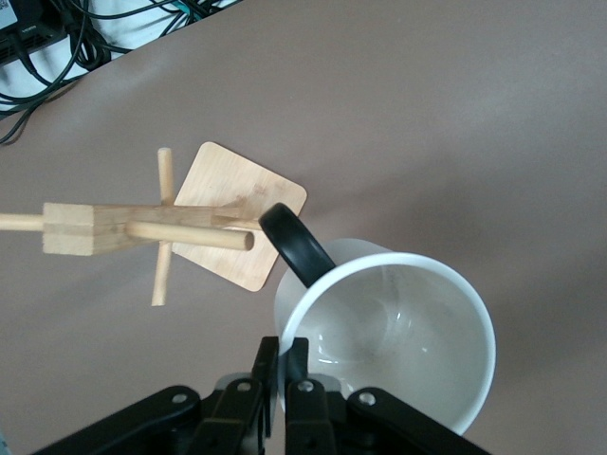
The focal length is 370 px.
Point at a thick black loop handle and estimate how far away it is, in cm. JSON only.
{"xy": [298, 246], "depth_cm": 15.7}
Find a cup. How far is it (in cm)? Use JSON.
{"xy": [393, 321], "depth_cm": 22.4}
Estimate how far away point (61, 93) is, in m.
0.509
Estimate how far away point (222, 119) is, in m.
0.505
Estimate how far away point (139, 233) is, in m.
0.204
